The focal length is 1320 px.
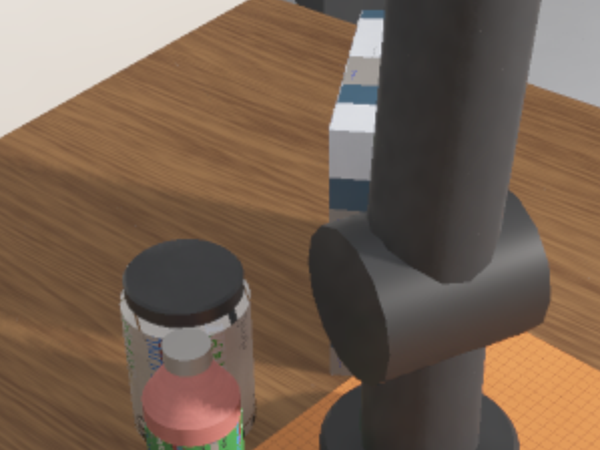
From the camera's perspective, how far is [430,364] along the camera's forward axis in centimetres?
77.3

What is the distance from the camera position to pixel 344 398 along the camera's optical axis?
897 millimetres

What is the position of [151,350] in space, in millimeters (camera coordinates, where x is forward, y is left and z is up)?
(845, 95, -81)

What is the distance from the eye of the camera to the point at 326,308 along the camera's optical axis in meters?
0.80

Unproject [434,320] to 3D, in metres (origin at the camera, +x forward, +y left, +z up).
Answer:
(0.743, -0.074, -0.053)

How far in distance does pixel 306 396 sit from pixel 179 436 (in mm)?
175

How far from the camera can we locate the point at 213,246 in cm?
88.0

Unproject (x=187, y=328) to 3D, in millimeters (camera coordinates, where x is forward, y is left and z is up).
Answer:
(800, 68, -63)

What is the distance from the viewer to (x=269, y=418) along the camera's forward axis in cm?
93.2

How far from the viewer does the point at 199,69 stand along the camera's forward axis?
1342mm

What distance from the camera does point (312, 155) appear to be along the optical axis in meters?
1.21

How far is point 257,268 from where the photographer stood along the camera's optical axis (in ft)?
3.52

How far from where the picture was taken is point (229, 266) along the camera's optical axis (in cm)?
86.2
